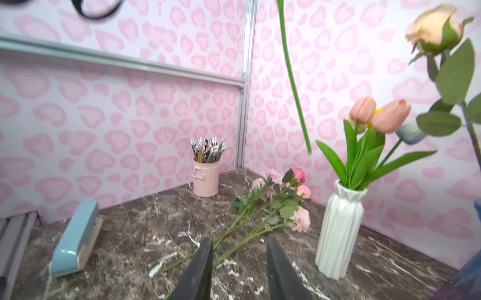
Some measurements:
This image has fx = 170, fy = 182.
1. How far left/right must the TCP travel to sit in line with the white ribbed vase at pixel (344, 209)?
190 mm to the right.
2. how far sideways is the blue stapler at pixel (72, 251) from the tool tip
300 mm to the left.
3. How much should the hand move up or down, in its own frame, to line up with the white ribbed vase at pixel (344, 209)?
138 mm down.
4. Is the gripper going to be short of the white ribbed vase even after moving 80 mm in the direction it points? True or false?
True.
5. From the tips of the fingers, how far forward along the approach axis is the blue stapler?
Approx. 129 mm.
